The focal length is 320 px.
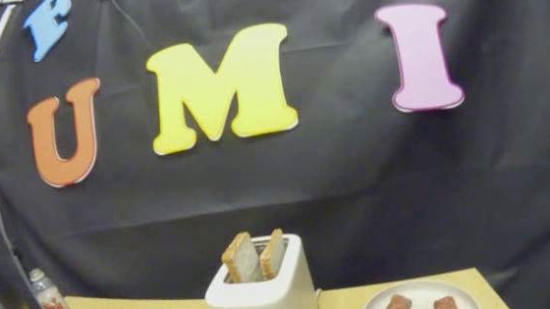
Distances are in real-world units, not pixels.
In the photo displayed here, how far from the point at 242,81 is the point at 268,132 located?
160mm

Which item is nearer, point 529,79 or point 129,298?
point 529,79

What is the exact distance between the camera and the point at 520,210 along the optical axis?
2.006 feet

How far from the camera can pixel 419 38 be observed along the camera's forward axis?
0.659m

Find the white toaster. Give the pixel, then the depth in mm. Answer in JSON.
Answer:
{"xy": [264, 299], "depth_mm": 364}

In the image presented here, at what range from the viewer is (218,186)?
74.2cm

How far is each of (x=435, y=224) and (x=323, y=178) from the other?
29.7 cm

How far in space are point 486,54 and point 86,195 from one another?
1133 millimetres

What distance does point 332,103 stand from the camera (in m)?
0.703

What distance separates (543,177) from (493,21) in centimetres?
50.0

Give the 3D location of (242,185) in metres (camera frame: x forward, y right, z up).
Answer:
(0.733, -0.077, -0.080)

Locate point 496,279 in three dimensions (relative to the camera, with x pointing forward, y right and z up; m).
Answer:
(0.630, 0.587, -0.364)

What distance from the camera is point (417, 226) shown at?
66.6 cm

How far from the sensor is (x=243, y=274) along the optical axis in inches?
17.33

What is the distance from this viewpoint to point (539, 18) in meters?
0.578

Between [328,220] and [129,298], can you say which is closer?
[328,220]

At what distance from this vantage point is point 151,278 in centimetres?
76.3

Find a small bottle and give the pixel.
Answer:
(55,304)

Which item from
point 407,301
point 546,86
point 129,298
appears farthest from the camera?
point 129,298
